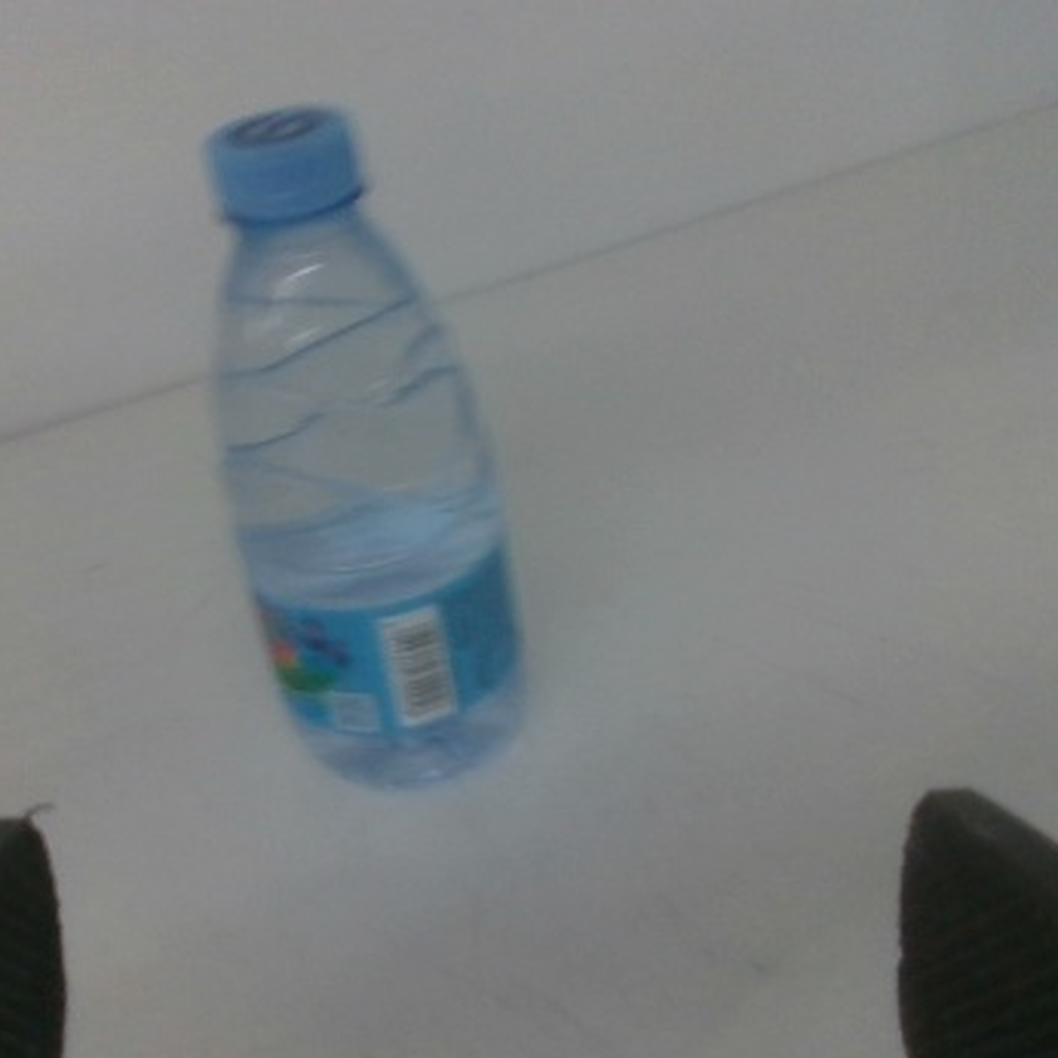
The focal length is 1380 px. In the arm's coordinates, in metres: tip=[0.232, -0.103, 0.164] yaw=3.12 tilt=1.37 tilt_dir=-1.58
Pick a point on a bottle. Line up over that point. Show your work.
Bottle: pixel (354, 440)
Going straight down, the gripper lands: below the image
Error right in the image ≈ -0.026 m
Error up in the image ≈ 0.184 m
Image right, in the arm's axes = (cos(yaw), sin(yaw)) = (cos(3.12), sin(3.12)) = (-1.000, 0.022)
Image up, in the arm's axes = (-sin(yaw), cos(yaw)) = (-0.022, -1.000)
Move = error right × image right + error up × image up = -0.026 × (-1.000, 0.022) + 0.184 × (-0.022, -1.000) = (0.022, -0.185) m
Goal = tip + move = (0.232, -0.103) + (0.022, -0.185) = (0.254, -0.288) m
Length of the move = √(0.022² + (-0.185)²) = 0.186 m
Lined up before moving (within 0.02 m)? 0.186 ≥ 0.02, so no
